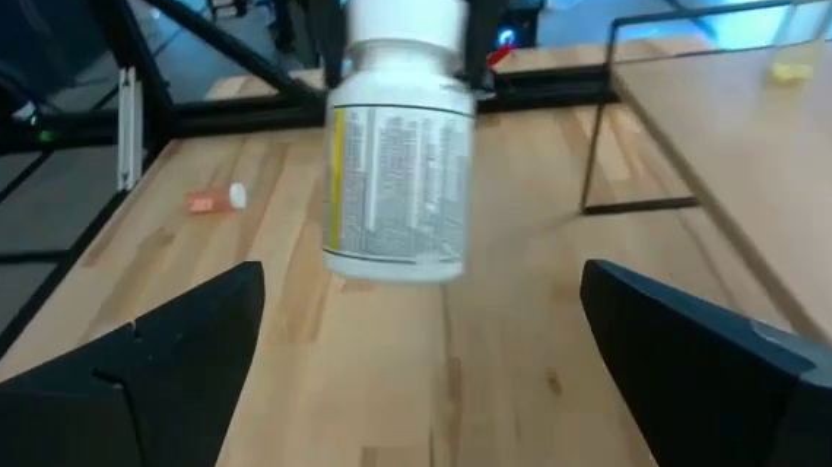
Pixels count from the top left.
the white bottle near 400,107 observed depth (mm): 142
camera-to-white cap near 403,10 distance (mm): 143
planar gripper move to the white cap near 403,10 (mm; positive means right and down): -7, -60
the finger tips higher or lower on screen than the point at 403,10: lower
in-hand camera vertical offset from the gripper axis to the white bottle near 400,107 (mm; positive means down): -33
